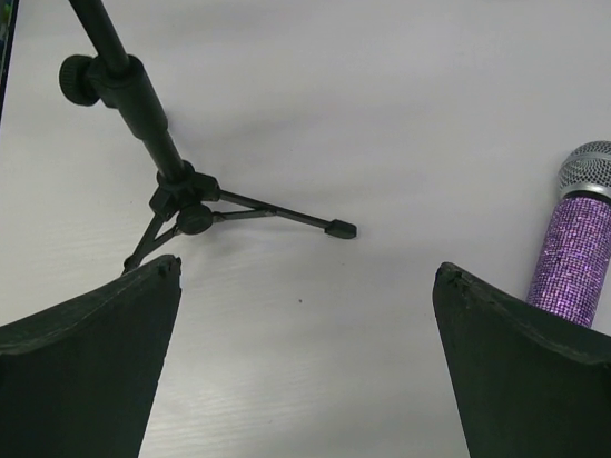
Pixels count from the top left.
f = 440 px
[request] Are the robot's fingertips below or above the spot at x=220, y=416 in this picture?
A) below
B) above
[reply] B
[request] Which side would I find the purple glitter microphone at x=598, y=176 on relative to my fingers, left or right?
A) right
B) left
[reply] A
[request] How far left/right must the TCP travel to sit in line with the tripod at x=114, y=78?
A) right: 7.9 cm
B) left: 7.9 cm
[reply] B
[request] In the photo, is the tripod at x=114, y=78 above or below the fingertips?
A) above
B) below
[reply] A
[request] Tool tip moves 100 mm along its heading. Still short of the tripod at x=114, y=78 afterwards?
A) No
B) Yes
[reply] A
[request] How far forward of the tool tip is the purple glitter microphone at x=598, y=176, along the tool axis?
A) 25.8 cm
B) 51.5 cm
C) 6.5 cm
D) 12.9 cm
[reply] D
